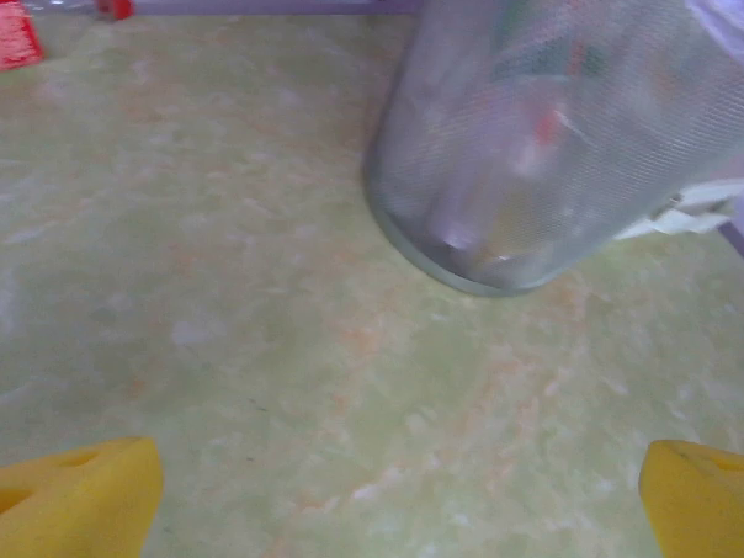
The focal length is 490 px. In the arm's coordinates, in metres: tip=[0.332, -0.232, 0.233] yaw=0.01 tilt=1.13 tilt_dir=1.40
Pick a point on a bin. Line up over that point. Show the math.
Bin: pixel (554, 148)
Going straight down, the gripper lands at: (259, 538)
Error right in the image ≈ 0.112 m
Error up in the image ≈ 0.187 m
Image right, in the arm's axes = (cos(yaw), sin(yaw)) = (cos(0.01), sin(0.01)) = (1.000, 0.010)
Image up, in the arm's axes = (-sin(yaw), cos(yaw)) = (-0.010, 1.000)
Move = error right × image right + error up × image up = 0.112 × (1.000, 0.010) + 0.187 × (-0.010, 1.000) = (0.110, 0.188) m
New position = tip + move = (0.332, -0.232) + (0.110, 0.188) = (0.442, -0.044) m
Length of the move = √(0.110² + 0.188²) = 0.218 m
Lined up to begin with (within 0.02 m)? 0.218 ≥ 0.02, so no
